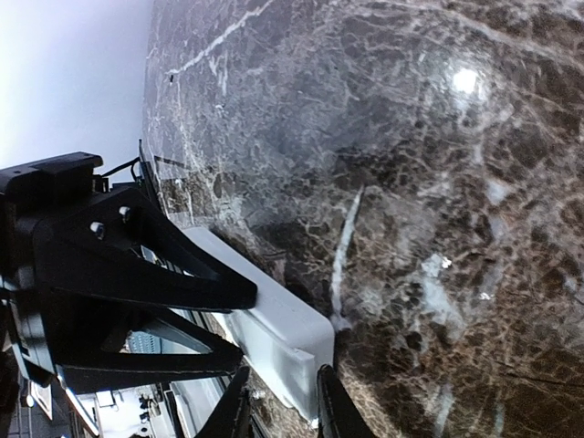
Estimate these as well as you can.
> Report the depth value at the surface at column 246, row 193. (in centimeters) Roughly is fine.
~16 centimeters
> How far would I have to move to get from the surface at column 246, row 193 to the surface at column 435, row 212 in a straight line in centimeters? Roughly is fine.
~11 centimeters
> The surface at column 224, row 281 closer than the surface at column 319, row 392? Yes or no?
No
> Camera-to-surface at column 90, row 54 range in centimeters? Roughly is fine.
~49 centimeters
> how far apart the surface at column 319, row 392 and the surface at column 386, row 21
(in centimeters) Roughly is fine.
~11 centimeters
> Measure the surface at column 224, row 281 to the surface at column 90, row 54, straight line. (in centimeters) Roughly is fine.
~63 centimeters
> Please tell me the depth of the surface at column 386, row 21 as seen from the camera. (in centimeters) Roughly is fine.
~7 centimeters
